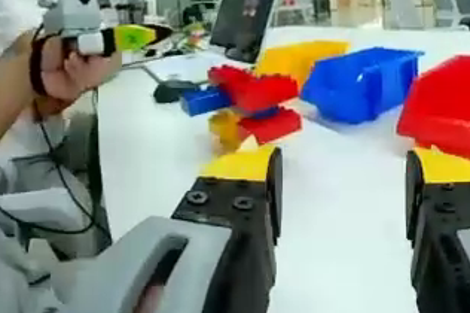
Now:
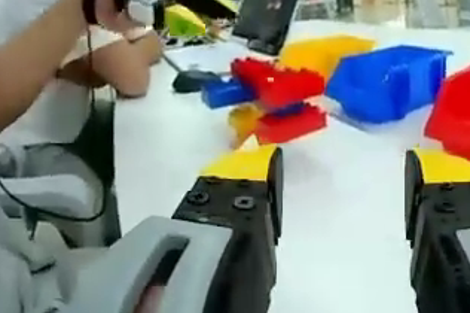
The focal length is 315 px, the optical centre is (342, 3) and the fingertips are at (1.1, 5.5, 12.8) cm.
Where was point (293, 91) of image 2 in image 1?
[269, 96]
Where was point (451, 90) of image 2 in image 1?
[421, 88]
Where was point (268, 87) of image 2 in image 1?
[244, 93]
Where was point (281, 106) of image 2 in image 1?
[258, 111]
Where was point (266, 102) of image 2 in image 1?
[243, 107]
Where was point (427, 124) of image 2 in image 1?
[399, 123]
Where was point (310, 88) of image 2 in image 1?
[284, 92]
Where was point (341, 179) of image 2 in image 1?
[320, 179]
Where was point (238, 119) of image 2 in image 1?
[218, 125]
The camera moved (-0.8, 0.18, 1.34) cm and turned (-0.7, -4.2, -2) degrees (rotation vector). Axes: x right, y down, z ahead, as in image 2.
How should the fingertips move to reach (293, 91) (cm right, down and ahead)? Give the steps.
Match in image 1: (269, 96)
Lens distortion: small
Corrected for the turn = (269, 96) rotated by (0.7, 4.2, 2) degrees = (290, 88)
Parallax in x = 290 - 293 = -3 px, too small to triangulate
Depth by eye ~ 29.5 cm
Right of the camera ~ -4.8 cm
Down from the camera ~ 8.6 cm
Offset = (right, down, depth) - fingertips = (-4.8, 8.6, 29.5) - (1.1, 5.5, 12.8) = (-5.9, 3.1, 16.7) cm
Between the fingers? no
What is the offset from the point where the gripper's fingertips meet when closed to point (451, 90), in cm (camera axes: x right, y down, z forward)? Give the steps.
Match in image 1: (421, 88)
Lens distortion: too large to triangulate
Depth by eye ~ 32.9 cm
Right of the camera ~ 12.2 cm
Down from the camera ~ 9.8 cm
Offset = (right, down, depth) - fingertips = (12.2, 9.8, 32.9) - (1.1, 5.5, 12.8) = (11.1, 4.3, 20.1) cm
Between the fingers? no
